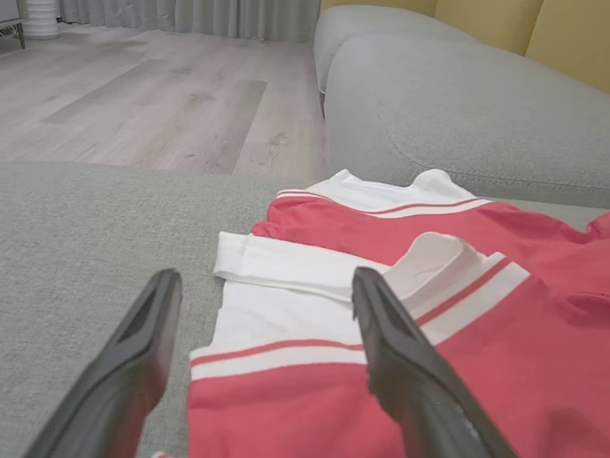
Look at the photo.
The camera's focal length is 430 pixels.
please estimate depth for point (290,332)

Its depth is about 0.172 metres.

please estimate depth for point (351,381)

Its depth is about 0.148 metres.

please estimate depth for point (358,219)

Its depth is about 0.282 metres.

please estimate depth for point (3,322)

Its depth is about 0.185 metres.

